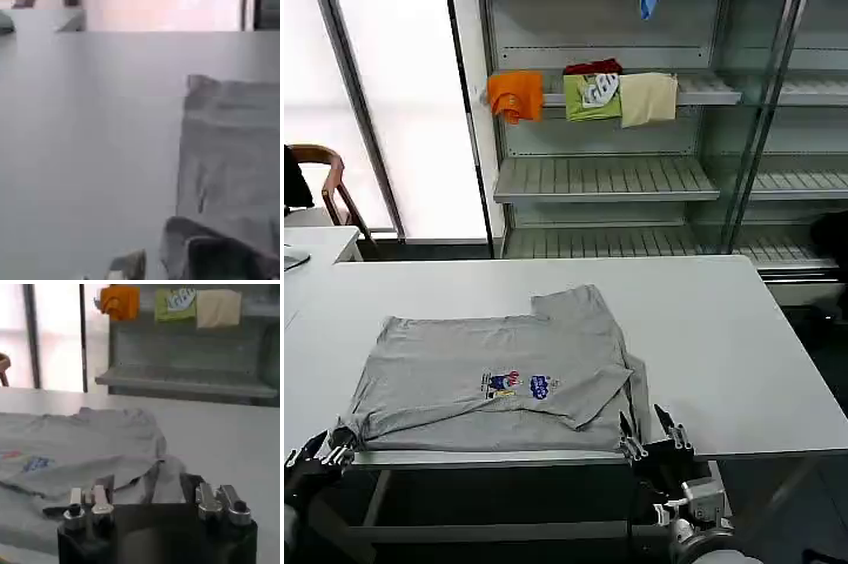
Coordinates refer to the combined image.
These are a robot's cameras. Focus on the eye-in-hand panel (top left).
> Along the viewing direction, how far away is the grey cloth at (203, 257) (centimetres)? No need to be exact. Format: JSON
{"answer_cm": 24}
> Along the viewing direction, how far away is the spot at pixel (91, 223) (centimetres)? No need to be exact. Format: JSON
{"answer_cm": 29}
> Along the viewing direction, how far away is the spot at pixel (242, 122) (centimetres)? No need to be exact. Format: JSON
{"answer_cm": 40}
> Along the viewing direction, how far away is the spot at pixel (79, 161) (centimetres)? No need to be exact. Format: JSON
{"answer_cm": 37}
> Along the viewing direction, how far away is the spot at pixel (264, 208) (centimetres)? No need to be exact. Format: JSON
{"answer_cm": 29}
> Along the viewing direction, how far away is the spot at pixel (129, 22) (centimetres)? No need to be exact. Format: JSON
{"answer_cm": 188}
